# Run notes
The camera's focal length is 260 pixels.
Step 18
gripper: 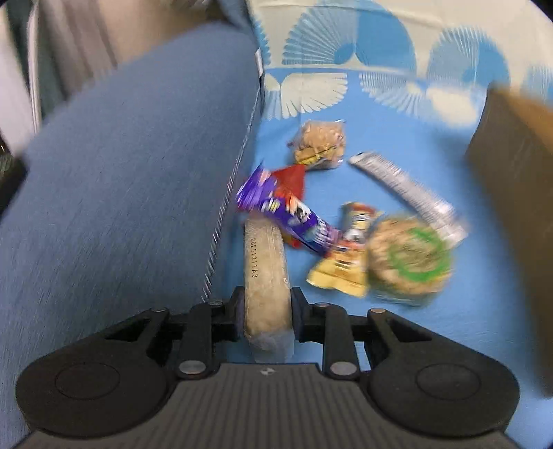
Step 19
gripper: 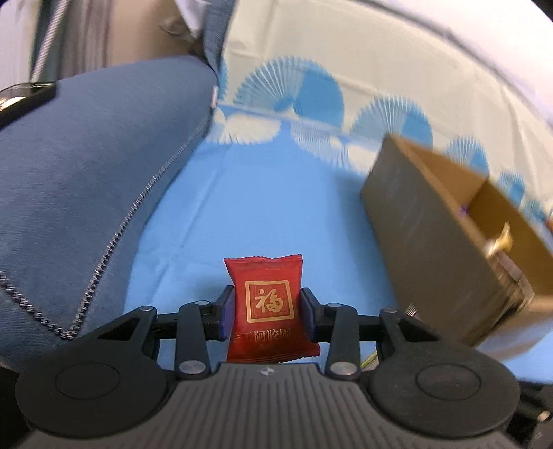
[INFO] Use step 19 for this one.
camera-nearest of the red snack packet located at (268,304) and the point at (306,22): the red snack packet located at (268,304)
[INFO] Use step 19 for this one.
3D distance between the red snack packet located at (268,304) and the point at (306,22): 64.5 centimetres
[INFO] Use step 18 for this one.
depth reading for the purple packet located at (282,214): 18.0 centimetres
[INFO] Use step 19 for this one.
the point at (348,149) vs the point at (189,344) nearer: the point at (189,344)
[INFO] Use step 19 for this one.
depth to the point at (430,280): 22.1 centimetres
